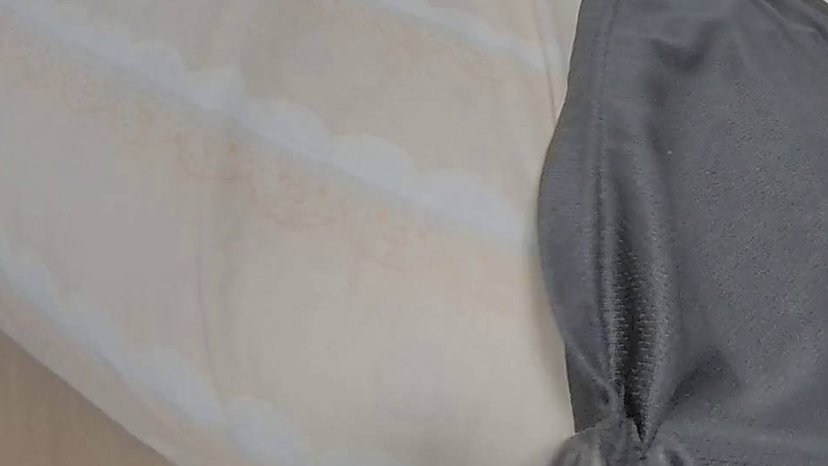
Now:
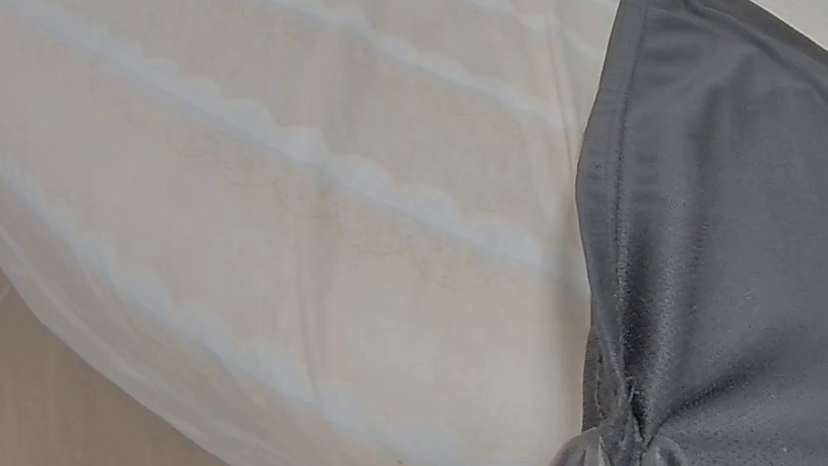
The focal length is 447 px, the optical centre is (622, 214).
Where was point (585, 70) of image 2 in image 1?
[569, 6]
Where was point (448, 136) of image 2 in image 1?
[400, 75]
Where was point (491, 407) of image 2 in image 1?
[455, 429]
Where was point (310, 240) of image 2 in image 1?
[216, 209]
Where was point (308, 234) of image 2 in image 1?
[214, 202]
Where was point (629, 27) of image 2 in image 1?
out of view
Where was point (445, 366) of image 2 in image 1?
[390, 375]
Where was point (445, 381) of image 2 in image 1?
[391, 395]
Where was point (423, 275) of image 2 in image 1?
[361, 251]
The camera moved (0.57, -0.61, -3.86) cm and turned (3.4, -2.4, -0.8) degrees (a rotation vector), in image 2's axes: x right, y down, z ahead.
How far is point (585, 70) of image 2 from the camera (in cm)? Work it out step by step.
In image 1: (569, 6)
Lens distortion: too large to triangulate
Depth ≈ 24.8 cm
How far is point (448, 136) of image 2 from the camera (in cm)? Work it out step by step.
In image 1: (400, 75)
Lens distortion: too large to triangulate
Depth ≈ 18.1 cm
